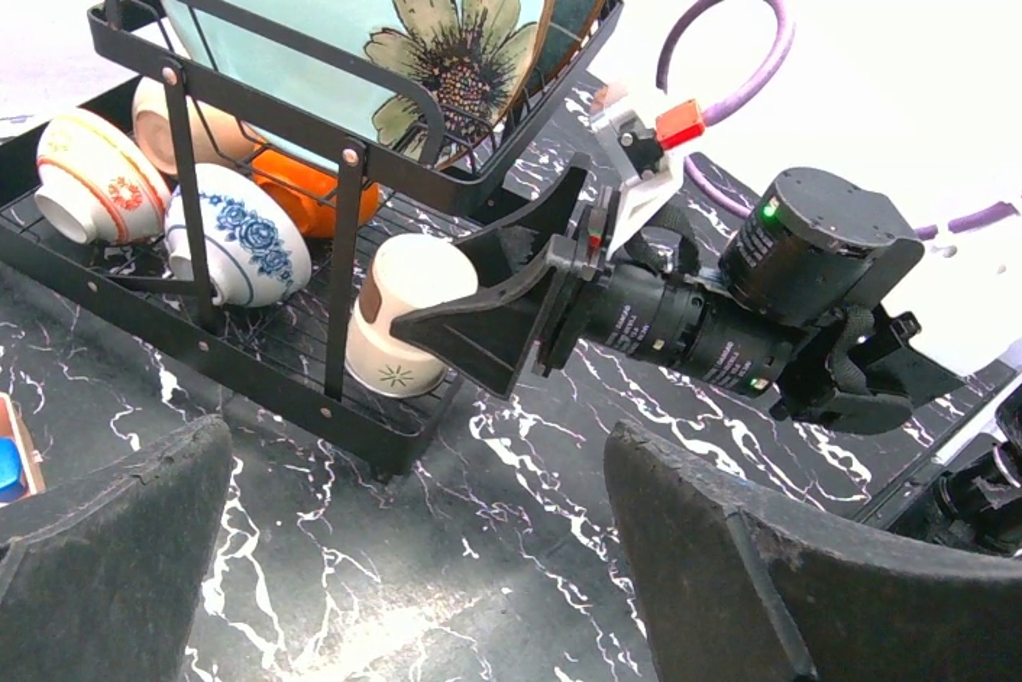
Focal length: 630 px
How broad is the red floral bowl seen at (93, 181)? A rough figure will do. 9 centimeters
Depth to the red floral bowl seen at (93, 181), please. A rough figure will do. 45 centimeters
